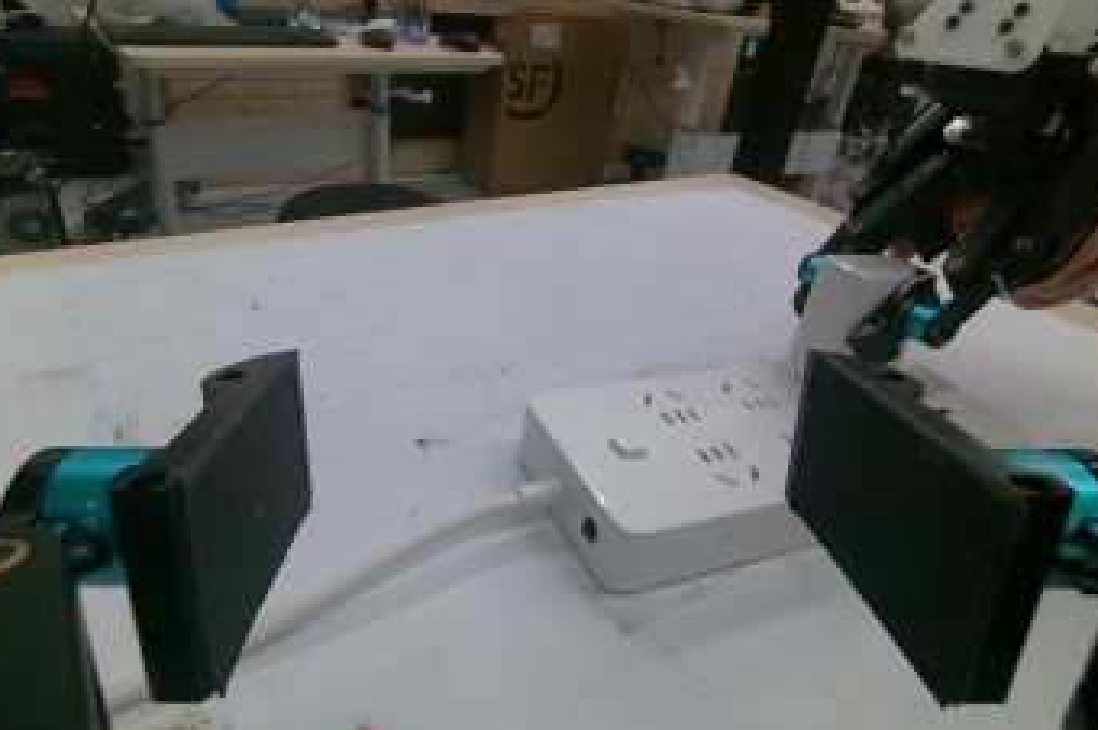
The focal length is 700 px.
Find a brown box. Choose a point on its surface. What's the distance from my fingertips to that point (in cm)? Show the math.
Where the fingertips would meet: at (548, 433), depth ≈ 11.4 cm
Brown box: at (540, 104), depth ≈ 262.0 cm
Forward = object depth - fingertip depth = 262.0 - 11.4 = 250.6 cm
Right of the fingertips ≈ 18.7 cm
Down from the fingertips ≈ -106.5 cm
Distance = √(forward² + right² + down²) = √(250.6² + 18.7² + (-106.5)²) = 272.9 cm
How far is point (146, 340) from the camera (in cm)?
36.1
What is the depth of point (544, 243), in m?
0.527
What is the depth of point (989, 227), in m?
0.277
